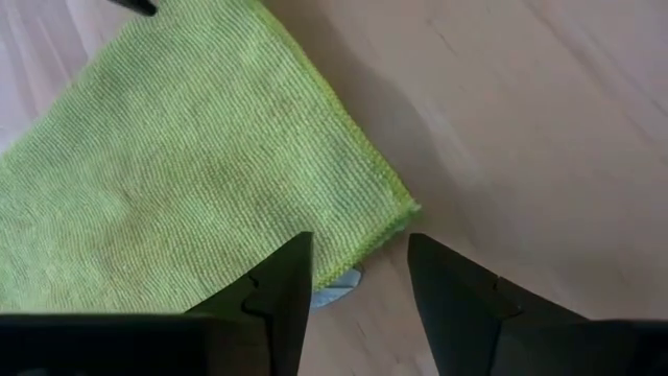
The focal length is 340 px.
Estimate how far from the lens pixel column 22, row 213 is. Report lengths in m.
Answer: I'd say 0.169 m.
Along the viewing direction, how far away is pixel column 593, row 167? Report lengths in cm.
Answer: It's roughly 10.3 cm from the lens.
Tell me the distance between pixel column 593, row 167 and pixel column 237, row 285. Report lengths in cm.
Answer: 10.8 cm or so.
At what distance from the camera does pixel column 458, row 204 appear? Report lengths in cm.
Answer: Around 11.2 cm.
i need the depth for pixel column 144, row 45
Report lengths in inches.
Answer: 6.1 in or so.
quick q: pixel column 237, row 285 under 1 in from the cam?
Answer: no
